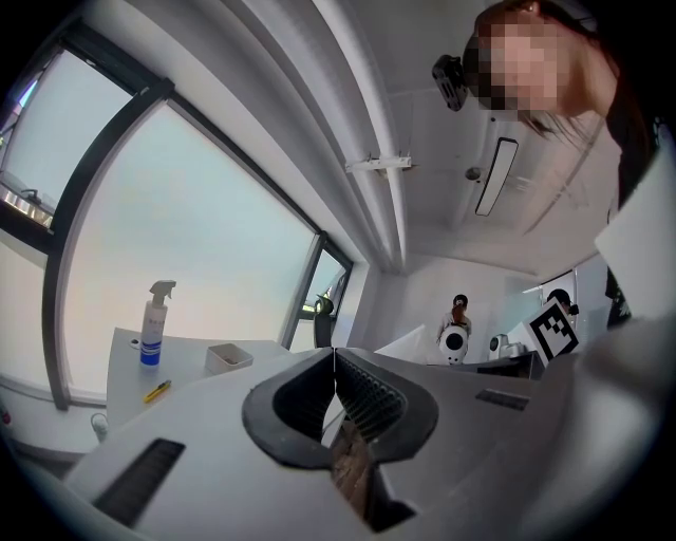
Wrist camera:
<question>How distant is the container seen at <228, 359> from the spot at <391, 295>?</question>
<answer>284 cm</answer>
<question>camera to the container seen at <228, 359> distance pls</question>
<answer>46 cm</answer>
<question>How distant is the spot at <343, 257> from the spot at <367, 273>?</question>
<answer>42 cm</answer>
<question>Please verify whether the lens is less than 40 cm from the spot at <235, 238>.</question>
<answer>no</answer>
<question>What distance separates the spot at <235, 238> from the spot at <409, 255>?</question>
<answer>297 cm</answer>
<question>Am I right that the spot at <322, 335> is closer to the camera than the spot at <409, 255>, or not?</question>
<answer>yes</answer>
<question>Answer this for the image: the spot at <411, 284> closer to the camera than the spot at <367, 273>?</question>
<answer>no</answer>
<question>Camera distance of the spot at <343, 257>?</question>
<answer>214 cm</answer>
